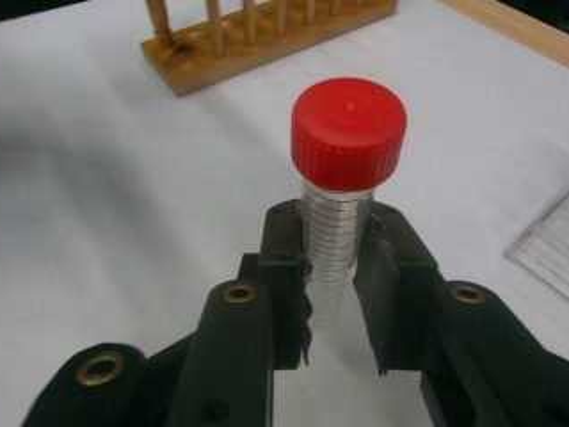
Query: Which would the camera see as farther away: point x=504, y=52 or the red screw cap at pixel x=349, y=130? Use a full sentence.
Result: Of point x=504, y=52 and the red screw cap at pixel x=349, y=130, the one farther from the camera is point x=504, y=52.
Query: How far does the camera sit from the red-capped test tube at pixel x=342, y=203? Use a full sentence.
Result: The depth of the red-capped test tube at pixel x=342, y=203 is 2.8 inches.
Query: Does the camera see point x=251, y=344 from a shorter distance than point x=239, y=242?
Result: Yes.
Query: I'm wondering how far the red-capped test tube at pixel x=342, y=203 is from point x=63, y=235. Use a full sentence.
Result: Taking depth into account, point x=63, y=235 and the red-capped test tube at pixel x=342, y=203 are 8.3 inches apart.
Query: I need to know: is point x=63, y=235 over 6 inches from the camera?
Result: Yes.
Query: How far is point x=415, y=75 from me, looking through this camera? Use a full sentence.
Result: Looking through the camera, point x=415, y=75 is about 12.8 inches away.
